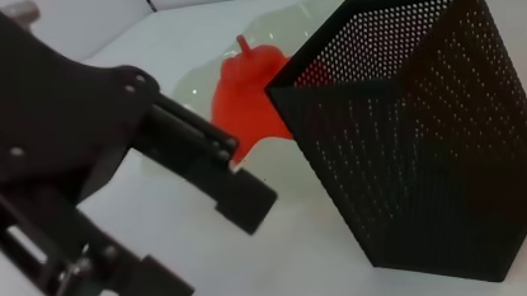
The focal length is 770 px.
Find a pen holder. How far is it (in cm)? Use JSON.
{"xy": [401, 103], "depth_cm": 28.6}
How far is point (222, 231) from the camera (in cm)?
47.5
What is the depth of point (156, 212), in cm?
54.2
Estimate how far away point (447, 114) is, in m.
0.30
